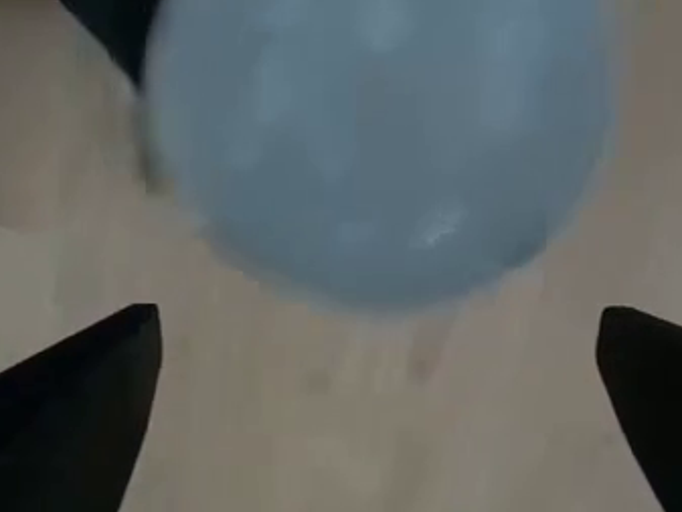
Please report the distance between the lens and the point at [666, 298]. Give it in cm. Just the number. 26
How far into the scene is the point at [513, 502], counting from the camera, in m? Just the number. 0.28
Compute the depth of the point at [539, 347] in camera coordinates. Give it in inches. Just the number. 10
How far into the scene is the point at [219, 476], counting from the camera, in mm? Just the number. 259
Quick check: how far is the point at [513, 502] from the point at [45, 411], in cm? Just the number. 24
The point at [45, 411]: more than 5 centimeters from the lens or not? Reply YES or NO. YES
